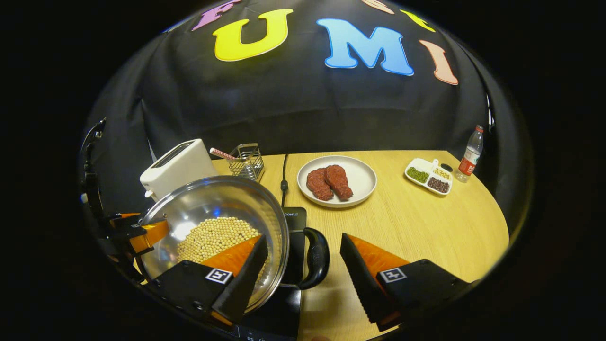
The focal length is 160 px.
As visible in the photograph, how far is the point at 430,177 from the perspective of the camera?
347 mm

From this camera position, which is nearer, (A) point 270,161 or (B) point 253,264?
(B) point 253,264

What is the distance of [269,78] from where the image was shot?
0.423m

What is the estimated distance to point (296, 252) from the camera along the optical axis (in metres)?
0.204

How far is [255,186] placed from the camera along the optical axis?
206 mm

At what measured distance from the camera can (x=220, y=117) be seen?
0.513 metres

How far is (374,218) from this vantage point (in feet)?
0.976

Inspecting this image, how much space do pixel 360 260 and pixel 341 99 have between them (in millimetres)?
533

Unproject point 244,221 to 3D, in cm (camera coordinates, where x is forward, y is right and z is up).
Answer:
(22.5, -9.7, -8.8)

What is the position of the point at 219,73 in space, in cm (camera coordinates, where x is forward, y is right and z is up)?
(38.9, -32.0, 43.2)

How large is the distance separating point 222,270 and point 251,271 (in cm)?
2.3

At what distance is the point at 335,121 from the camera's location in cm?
51.8

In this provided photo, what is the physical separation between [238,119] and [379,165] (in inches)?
21.57

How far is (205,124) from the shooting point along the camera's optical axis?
0.526 m

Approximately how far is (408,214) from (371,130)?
38.4 centimetres

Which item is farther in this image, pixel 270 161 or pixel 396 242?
pixel 270 161

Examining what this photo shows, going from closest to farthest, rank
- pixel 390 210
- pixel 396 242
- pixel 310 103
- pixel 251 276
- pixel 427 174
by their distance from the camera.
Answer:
pixel 251 276, pixel 396 242, pixel 390 210, pixel 427 174, pixel 310 103

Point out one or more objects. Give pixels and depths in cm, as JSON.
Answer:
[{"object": "counter", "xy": [426, 222], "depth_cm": 24.8}, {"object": "dark induction cooktop", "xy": [293, 222], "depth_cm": 25.0}]
